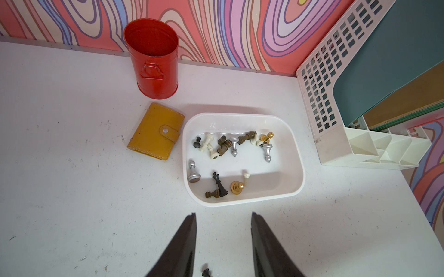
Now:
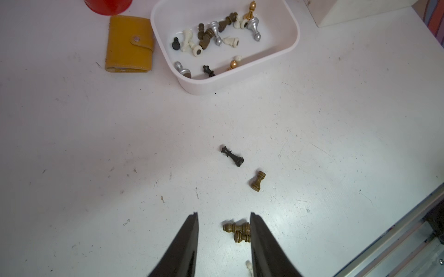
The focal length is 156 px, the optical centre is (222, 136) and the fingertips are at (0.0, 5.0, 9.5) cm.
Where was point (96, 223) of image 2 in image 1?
out of view
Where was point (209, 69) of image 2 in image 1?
[217, 178]
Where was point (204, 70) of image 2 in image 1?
[213, 176]
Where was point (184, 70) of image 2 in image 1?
[195, 175]
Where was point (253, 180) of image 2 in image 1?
out of view
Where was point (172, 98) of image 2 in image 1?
[174, 194]
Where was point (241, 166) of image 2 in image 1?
out of view
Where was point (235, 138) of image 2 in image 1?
[221, 260]
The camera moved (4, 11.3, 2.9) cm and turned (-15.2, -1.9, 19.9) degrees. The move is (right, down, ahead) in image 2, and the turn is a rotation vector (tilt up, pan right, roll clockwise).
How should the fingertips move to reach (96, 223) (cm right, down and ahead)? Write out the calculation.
Match in image 1: out of view, so can't triangulate
Depth by eye ≈ 23.4 cm
Right of the camera ≈ -19.1 cm
Down from the camera ≈ 12.4 cm
From the fingertips = (right, down, depth) − fingertips = (-19.1, 12.4, 23.4) − (0.0, 5.0, 9.5) = (-19.1, 7.4, 13.9) cm
Between the fingers? no
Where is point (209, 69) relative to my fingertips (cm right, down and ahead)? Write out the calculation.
Match in image 1: (217, 178)
Lens distortion: small, but non-square pixels can throw off triangulation
Depth by eye ≈ 30.1 cm
Right of the camera ≈ -2.6 cm
Down from the camera ≈ -12.1 cm
From the fingertips = (right, down, depth) − fingertips = (-2.6, -12.1, 30.1) − (0.0, 5.0, 9.5) = (-2.6, -17.1, 20.6) cm
Between the fingers? no
